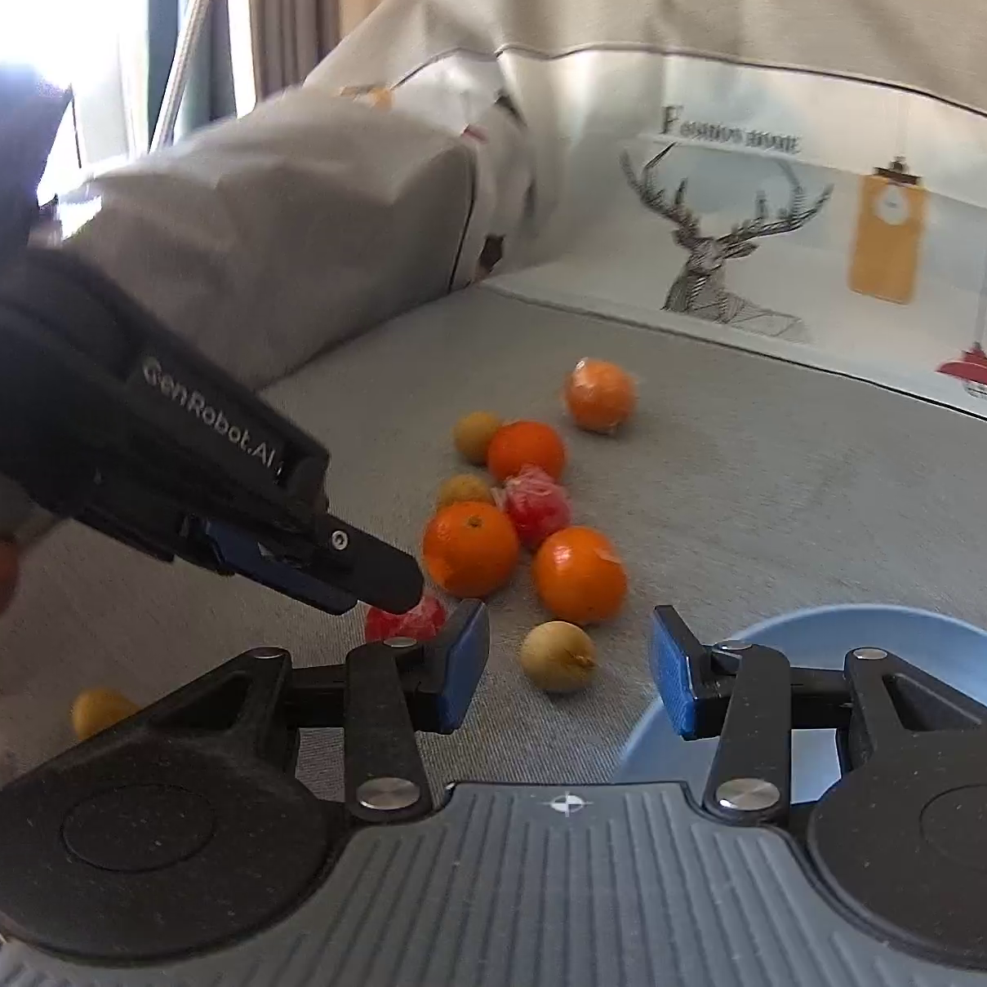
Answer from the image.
In the camera's frame, moving the small tan fruit at (558, 655) to where the lone yellow fruit at (101, 712) is takes 0.16 metres left, 0.02 metres down and 0.05 metres back.
Measured against the blue plate at (983, 661), the small tan fruit at (558, 655) falls to the left in the image.
the depth move for the grey armrest cushion at (273, 228) to reach the lone yellow fruit at (101, 712), relative to the camera, is closer
